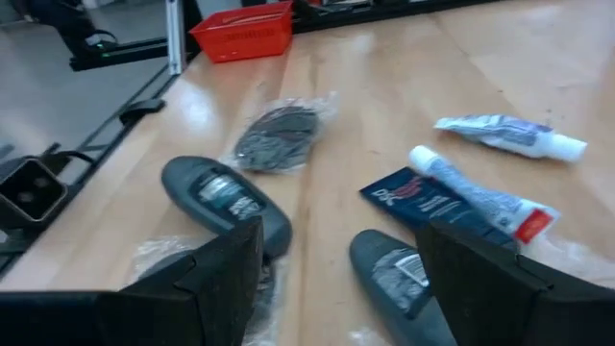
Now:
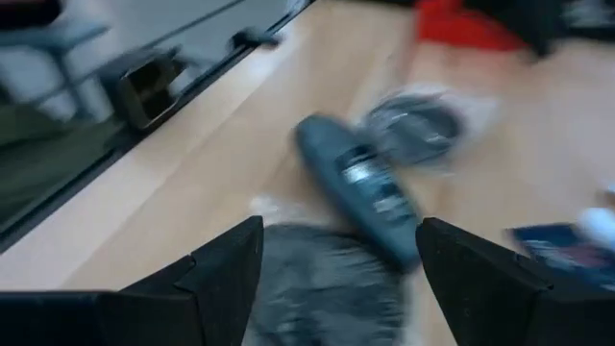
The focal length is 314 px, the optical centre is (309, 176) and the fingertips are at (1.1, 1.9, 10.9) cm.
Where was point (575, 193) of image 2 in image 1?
[411, 141]
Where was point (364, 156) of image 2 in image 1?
[217, 174]
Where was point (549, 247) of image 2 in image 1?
[386, 192]
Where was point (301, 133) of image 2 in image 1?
[162, 176]
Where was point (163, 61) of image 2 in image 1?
[42, 159]
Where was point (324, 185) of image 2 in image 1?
[190, 212]
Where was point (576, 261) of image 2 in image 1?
[398, 196]
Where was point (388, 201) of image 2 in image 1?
[242, 202]
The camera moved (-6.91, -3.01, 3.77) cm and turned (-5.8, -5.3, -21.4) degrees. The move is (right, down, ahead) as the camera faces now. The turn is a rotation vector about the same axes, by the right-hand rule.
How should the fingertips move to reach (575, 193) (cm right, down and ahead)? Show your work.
Match in image 1: (411, 141)
Lens distortion: small
With the camera's turn undone = (411, 141) rotated by (5.8, 5.3, 21.4) degrees = (457, 155)
Disparity in x = 457 - 575 = -118 px
Pixels from centre = 457 - 309 = 148 px
Depth = (focal length * move right - pixels from centre * move ahead) / disparity = (314 * (-6.91) - 148 * 3.77) / (-118) = (-2169.74 - 557.96) / (-118) = -2727.7 / (-118) = 23.1 cm
Right of the camera ~ 19.8 cm
Down from the camera ~ 1.3 cm
From the fingertips = (right, down, depth) - fingertips = (19.8, 1.3, 23.1) - (1.1, 1.9, 10.9) = (18.7, -0.6, 12.2) cm
Is that point where the fingertips would close? no
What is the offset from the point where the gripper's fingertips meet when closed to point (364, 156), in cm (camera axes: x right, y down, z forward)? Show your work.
Match in image 1: (217, 174)
Lens distortion: small
With the camera's turn undone = (217, 174) rotated by (5.8, 5.3, 21.4) degrees = (259, 115)
Disparity in x = 259 - 364 = -105 px
Pixels from centre = 259 - 309 = -50 px
Depth = (focal length * move right - pixels from centre * move ahead) / disparity = (314 * (-6.91) - (-50) * 3.77) / (-105) = (-2169.74 - (-188.5)) / (-105) = -1981.24 / (-105) = 18.9 cm
Right of the camera = (x - centre x) * depth / focal length = (364 - 309) * 18.9 / 314 = 3.3 cm
Down from the camera = (y - centre y) * depth / focal length = (156 - 176) * 18.9 / 314 = -1.2 cm
From the fingertips = (right, down, depth) - fingertips = (3.3, -1.2, 18.9) - (1.1, 1.9, 10.9) = (2.2, -3.1, 8.0) cm
Is that point where the fingertips would close? no
